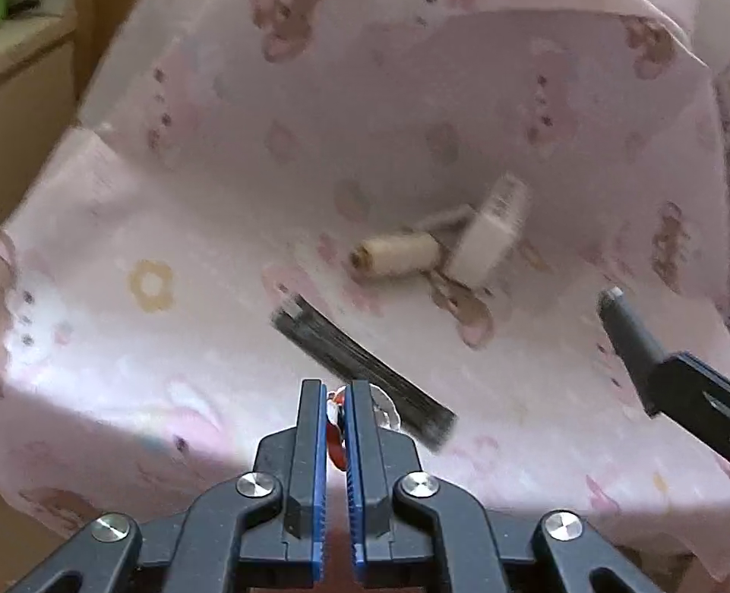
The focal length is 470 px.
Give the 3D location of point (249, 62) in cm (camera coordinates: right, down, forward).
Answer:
(-7.2, -15.0, 26.5)

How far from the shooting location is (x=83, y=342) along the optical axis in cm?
18.9

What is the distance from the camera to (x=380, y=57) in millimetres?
275

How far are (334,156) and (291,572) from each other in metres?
0.281

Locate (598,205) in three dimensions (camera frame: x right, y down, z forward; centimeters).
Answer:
(19.0, -7.1, 33.9)

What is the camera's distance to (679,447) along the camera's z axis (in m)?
0.252

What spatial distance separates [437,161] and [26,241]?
267mm

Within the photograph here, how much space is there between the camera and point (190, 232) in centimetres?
25.4

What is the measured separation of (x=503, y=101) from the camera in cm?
28.7

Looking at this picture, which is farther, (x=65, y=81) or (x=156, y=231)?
(x=65, y=81)

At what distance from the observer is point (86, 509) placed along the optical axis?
0.285m

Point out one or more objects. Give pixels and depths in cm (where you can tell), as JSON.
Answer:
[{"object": "black strip", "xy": [364, 366], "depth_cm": 22.6}, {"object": "pink checked box", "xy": [491, 238], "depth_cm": 26.2}, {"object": "cream thread spool", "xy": [395, 255]}]

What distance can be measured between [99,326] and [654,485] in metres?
0.319

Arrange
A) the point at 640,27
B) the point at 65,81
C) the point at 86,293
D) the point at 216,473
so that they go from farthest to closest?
1. the point at 65,81
2. the point at 640,27
3. the point at 86,293
4. the point at 216,473

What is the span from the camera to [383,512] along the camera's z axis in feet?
0.251

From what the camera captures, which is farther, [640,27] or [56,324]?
[640,27]

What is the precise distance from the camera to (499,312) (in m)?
0.287

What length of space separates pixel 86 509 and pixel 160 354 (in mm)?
200
